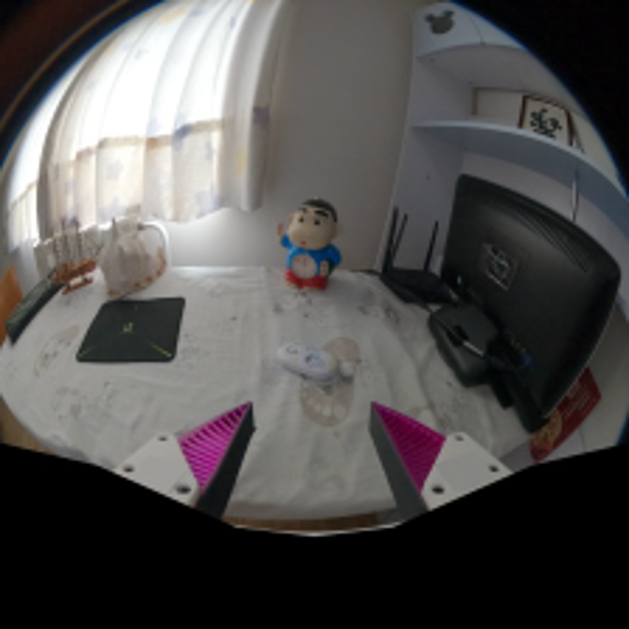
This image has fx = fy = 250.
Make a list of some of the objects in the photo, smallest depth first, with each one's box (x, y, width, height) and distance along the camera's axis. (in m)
1. white power strip: [115, 432, 84, 73]; 0.068 m
2. white power strip: [421, 432, 90, 79]; 0.070 m
3. black mouse pad: [76, 298, 109, 64]; 0.399 m
4. white cloth bag: [98, 219, 68, 81]; 0.466 m
5. cartoon boy figurine: [278, 199, 65, 90]; 0.520 m

